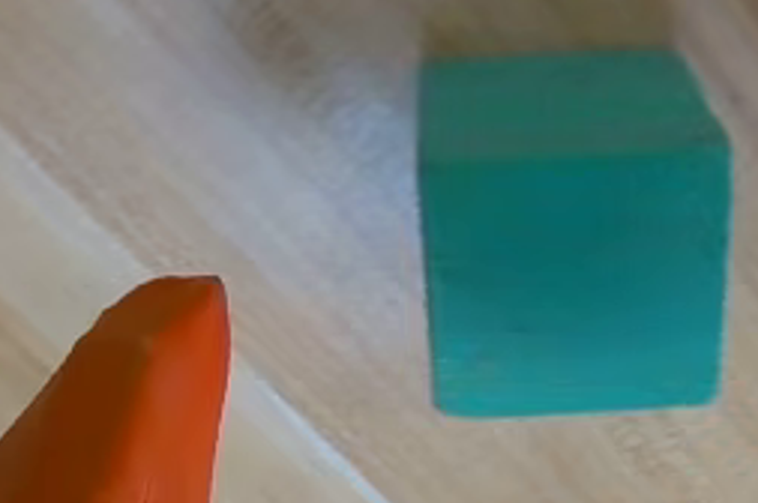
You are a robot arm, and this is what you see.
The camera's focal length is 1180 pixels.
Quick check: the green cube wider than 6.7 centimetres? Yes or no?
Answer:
No
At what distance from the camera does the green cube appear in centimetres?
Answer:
15.2
